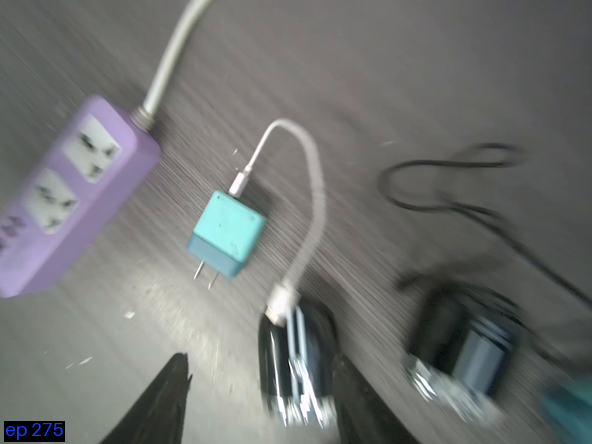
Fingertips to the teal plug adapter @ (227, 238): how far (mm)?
83 millimeters.
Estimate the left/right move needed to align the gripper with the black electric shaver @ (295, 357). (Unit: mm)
15 millimeters right.
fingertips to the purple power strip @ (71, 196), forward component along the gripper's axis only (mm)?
107 millimeters.
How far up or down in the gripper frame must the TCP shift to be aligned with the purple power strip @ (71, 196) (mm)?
23 millimeters up.
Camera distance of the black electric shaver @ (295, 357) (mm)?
153 millimeters.
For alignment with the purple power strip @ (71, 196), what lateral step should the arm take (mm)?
146 millimeters left.
